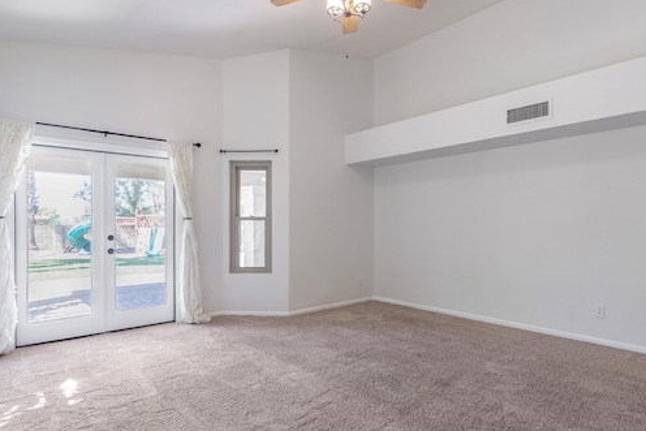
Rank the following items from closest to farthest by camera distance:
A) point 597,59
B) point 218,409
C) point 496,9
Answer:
point 218,409
point 597,59
point 496,9

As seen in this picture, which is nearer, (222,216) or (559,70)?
(559,70)

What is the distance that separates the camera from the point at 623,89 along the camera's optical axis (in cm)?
338

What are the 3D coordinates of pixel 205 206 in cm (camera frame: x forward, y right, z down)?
(545, -154, -12)

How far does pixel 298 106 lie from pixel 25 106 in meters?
3.04

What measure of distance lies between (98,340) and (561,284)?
5.04 metres

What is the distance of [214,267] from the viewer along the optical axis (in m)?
5.48

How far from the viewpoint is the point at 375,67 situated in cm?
638

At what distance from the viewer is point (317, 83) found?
19.0ft

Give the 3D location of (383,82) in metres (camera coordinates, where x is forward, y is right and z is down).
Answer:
(6.26, 0.93, -2.03)

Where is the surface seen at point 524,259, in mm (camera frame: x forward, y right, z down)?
(4635, 2331, 512)

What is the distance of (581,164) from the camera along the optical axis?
418 centimetres

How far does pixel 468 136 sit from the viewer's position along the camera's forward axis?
453cm

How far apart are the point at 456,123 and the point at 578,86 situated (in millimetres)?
1272

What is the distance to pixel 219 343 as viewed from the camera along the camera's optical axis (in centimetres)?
431

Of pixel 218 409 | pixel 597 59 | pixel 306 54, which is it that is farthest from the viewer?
pixel 306 54

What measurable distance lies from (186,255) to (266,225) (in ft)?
3.57

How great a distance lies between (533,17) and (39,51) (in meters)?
5.34

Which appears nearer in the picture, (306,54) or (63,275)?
(63,275)

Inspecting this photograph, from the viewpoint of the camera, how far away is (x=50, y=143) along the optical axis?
447 centimetres

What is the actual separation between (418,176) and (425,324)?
2.11m

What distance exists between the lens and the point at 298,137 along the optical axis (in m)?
5.61

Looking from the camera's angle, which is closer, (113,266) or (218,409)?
(218,409)
